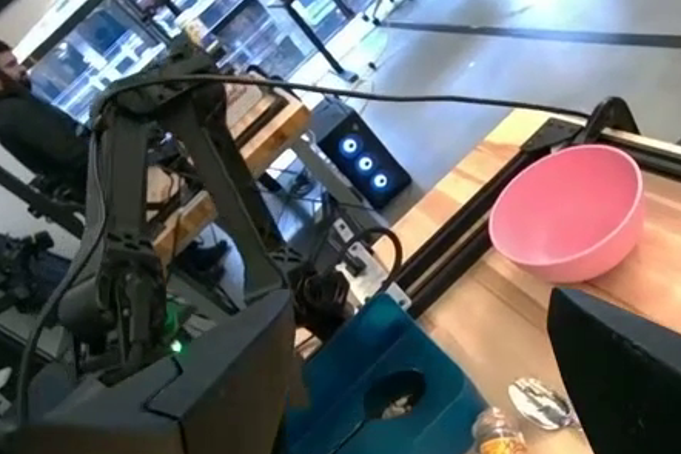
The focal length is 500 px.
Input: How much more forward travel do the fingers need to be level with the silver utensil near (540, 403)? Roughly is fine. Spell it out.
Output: Two hundred forty-two millimetres
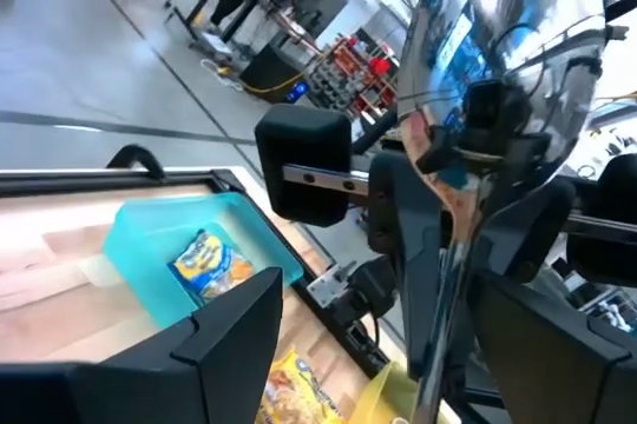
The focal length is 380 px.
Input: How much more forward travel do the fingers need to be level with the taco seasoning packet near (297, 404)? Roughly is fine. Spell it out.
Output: Two hundred fifty-nine millimetres
